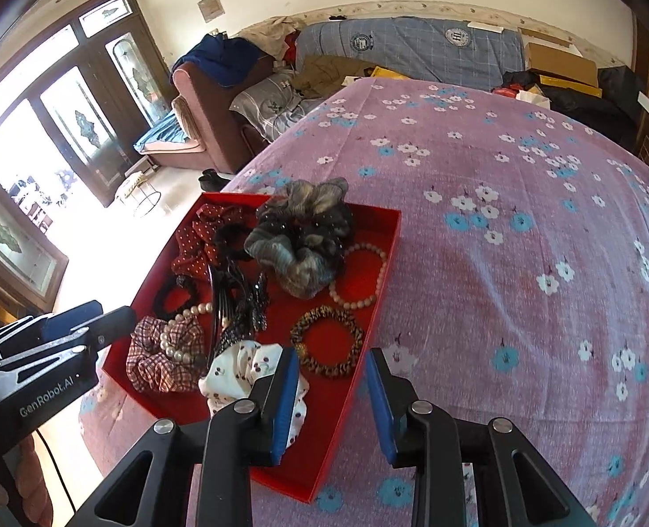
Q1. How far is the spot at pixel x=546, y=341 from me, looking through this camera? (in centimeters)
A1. Approximately 16.4 centimeters.

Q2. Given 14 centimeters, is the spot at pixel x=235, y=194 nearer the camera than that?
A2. No.

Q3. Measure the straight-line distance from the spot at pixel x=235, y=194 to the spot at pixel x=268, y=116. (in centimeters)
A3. Approximately 136.4 centimeters.

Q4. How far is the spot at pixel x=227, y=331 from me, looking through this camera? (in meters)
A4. Approximately 0.190 meters.

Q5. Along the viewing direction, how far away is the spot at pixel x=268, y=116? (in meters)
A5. Approximately 1.384 meters.

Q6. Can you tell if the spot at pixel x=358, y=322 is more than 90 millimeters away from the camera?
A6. Yes.

